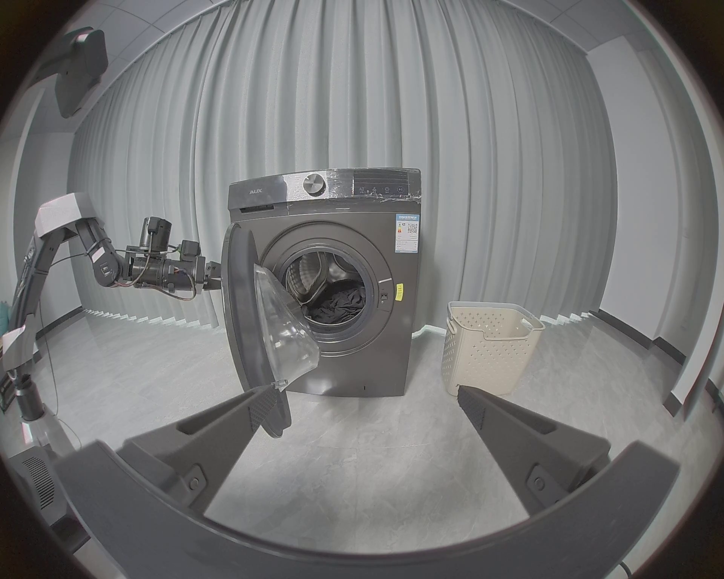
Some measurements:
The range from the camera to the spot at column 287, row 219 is 534 mm.
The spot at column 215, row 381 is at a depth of 784 mm.
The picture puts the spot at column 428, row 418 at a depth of 649 mm.
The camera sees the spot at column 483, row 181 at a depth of 941 mm.
